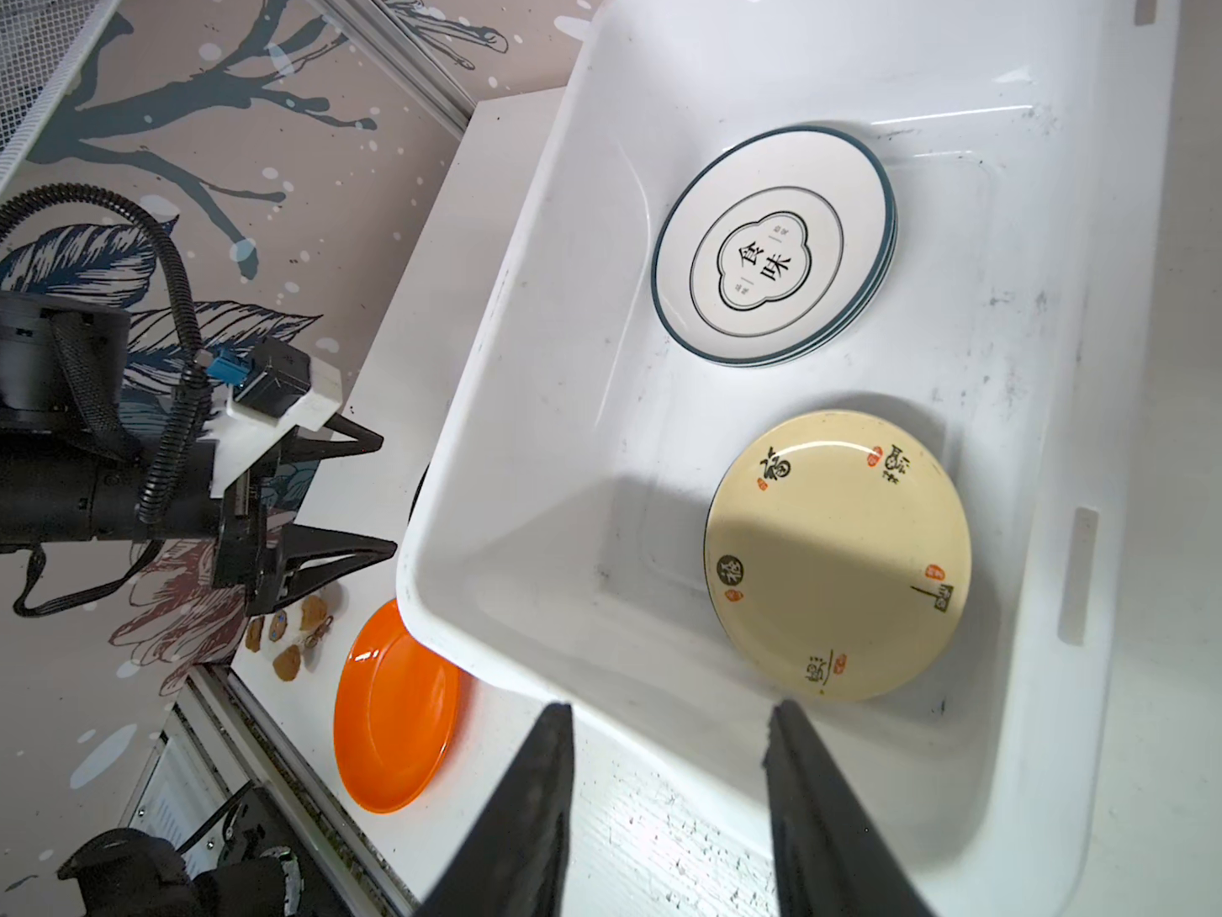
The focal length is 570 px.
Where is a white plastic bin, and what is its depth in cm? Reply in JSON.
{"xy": [944, 32], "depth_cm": 34.6}
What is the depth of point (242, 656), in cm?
62.2
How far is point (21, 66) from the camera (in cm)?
45.9
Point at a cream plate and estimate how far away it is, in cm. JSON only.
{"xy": [837, 530], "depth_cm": 33.5}
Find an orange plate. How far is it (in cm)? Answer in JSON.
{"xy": [399, 681], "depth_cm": 48.8}
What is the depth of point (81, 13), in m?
0.47
